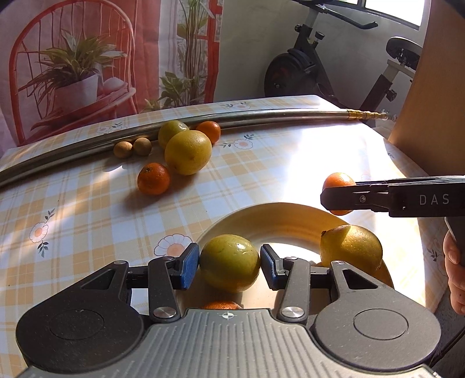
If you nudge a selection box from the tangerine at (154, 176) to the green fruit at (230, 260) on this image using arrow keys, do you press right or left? right
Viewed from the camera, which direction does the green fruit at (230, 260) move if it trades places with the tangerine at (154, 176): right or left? left
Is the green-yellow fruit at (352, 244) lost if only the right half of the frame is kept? no
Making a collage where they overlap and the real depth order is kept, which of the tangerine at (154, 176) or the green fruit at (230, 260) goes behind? the tangerine
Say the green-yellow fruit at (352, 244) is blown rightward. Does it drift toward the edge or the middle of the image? the edge
